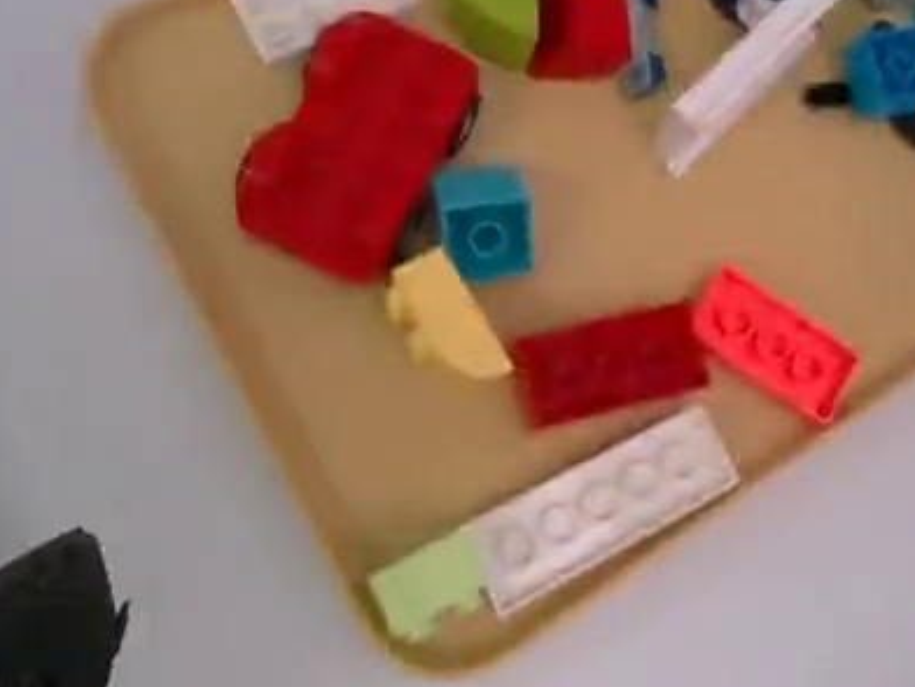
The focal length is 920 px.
If a hand at the photo's centre retreats from the long white brick near (605, 508), does it go right or left?
left
Treated as a south-up map, would the dark red brick near (610, 365) lie to the south of the long white brick near (605, 508)?
yes
If a banner gradually covered the image from the top down, which of the long white brick near (605, 508) or the dark red brick near (610, 365) would be hidden first?
the dark red brick
